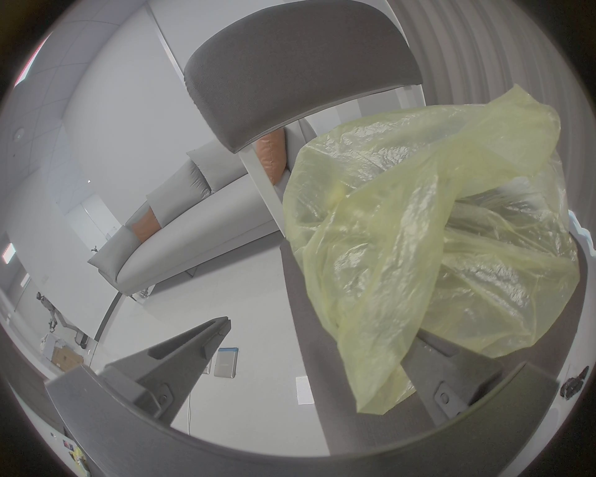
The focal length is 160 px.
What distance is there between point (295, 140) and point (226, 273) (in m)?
0.93

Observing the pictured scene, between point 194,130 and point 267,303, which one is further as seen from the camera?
point 194,130

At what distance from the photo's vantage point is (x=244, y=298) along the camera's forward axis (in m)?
0.82

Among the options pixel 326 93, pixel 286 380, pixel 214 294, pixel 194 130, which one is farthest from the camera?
pixel 194 130

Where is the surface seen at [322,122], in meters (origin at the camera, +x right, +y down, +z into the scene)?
(0.138, -0.694, 0.819)

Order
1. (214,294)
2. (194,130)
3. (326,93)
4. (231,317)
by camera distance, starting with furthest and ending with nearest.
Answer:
(194,130)
(214,294)
(231,317)
(326,93)

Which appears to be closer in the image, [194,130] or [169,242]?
[169,242]

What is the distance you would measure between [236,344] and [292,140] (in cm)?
95.4

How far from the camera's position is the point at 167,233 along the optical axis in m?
1.06

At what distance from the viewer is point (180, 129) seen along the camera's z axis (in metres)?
1.06

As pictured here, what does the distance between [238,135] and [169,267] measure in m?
1.32

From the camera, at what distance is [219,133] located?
0.613 ft

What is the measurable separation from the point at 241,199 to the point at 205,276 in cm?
73.3

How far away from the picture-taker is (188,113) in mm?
1014

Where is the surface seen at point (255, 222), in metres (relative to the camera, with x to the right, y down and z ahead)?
(-0.242, -0.096, 0.871)

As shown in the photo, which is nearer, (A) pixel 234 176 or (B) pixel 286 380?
(B) pixel 286 380

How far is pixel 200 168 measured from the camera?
3.560ft

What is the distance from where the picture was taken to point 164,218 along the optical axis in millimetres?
1234

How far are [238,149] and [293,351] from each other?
2.074 feet

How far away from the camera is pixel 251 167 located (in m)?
0.24

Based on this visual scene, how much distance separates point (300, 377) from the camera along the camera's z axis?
0.44 metres

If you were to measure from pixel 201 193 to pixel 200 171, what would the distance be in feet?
0.62

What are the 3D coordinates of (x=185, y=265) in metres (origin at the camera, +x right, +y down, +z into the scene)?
(-0.845, 0.189, 1.038)
